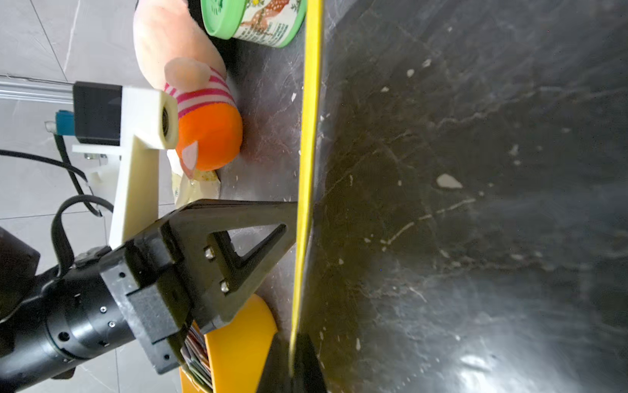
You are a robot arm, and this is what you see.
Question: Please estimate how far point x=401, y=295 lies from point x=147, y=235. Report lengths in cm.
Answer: About 12.8 cm

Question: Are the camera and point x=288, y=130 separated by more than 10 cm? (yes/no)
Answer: Yes

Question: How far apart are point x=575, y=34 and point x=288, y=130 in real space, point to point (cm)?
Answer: About 15.2 cm

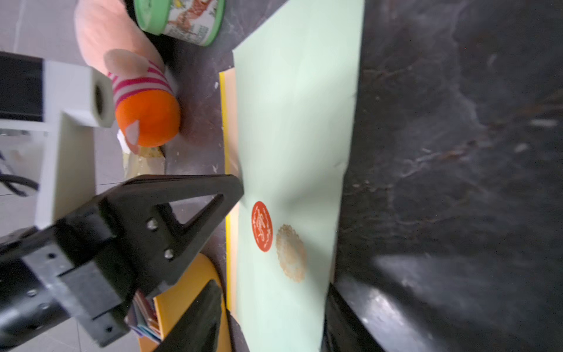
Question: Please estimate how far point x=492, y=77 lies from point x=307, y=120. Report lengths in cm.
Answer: About 6.7 cm

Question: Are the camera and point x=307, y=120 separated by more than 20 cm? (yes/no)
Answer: No

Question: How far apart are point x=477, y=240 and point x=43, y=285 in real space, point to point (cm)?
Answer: About 18.8 cm

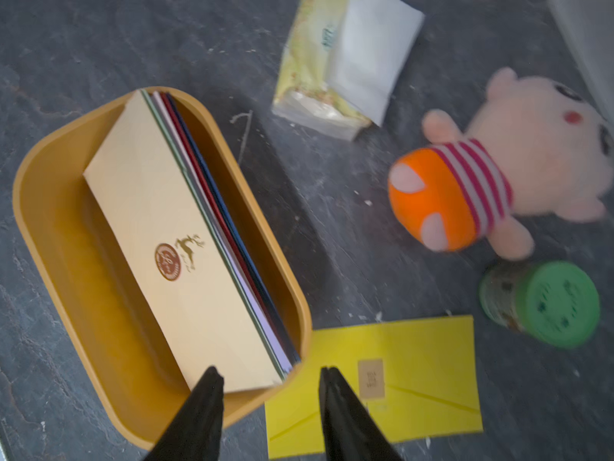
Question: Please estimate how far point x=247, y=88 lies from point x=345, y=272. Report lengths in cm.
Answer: About 21.1 cm

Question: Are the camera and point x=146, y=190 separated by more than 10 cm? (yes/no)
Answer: Yes

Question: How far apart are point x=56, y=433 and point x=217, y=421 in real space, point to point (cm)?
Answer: About 27.3 cm

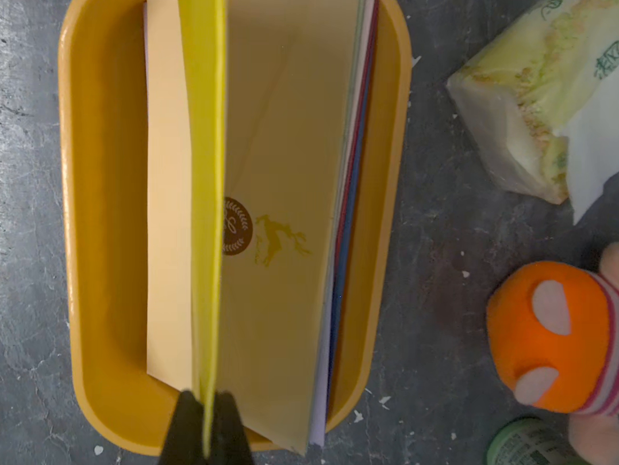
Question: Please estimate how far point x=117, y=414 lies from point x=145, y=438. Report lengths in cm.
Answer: About 2.1 cm

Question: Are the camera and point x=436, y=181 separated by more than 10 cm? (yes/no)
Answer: Yes

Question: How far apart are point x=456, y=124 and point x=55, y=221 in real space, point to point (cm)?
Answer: About 27.5 cm

